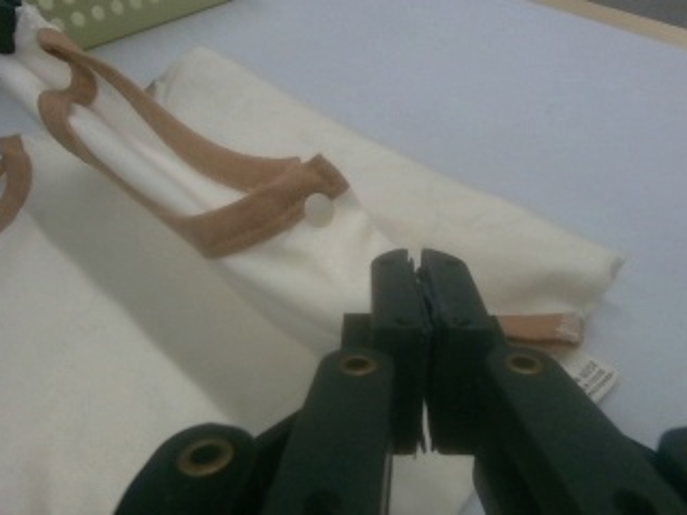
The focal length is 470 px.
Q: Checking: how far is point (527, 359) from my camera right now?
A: roughly 2.8 inches
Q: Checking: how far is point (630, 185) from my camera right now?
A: roughly 9.3 inches
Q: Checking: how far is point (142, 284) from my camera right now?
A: roughly 8.2 inches
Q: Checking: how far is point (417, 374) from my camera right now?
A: roughly 3.1 inches
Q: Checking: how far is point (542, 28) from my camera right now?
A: roughly 14.4 inches
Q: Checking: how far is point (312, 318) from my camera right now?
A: roughly 6.1 inches
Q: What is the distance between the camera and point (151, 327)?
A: roughly 7.6 inches
